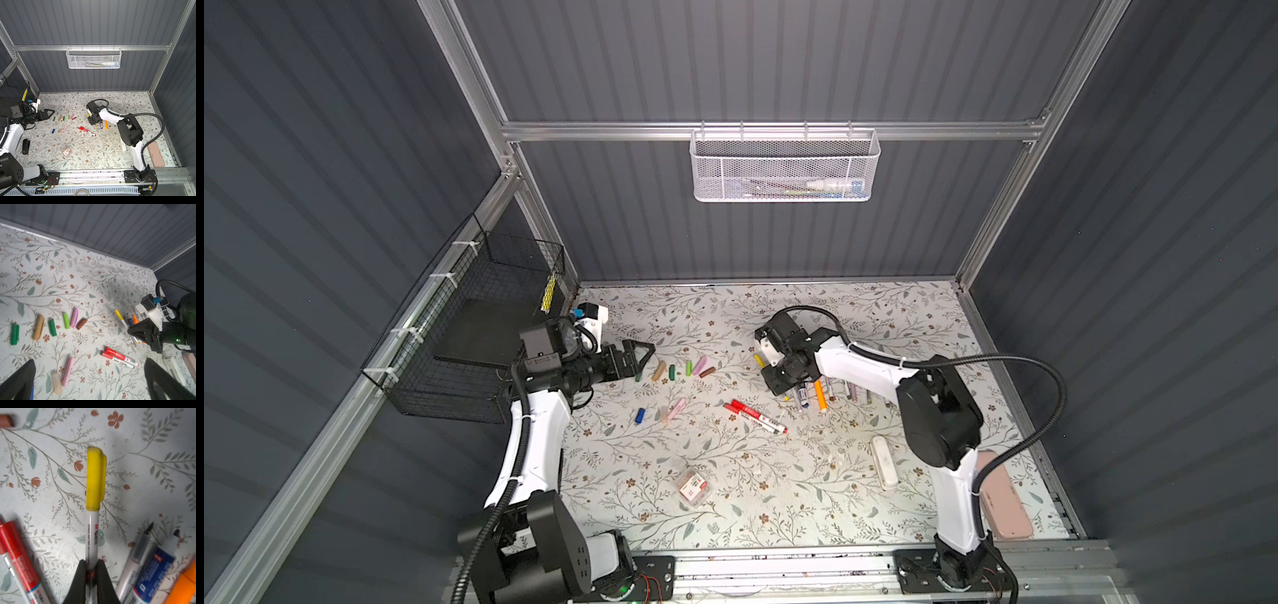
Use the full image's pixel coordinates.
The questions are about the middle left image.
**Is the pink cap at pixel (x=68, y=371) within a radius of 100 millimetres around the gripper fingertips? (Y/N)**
N.

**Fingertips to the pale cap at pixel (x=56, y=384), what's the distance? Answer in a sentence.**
The distance separating the pale cap at pixel (x=56, y=384) from the fingertips is 20.0 centimetres.

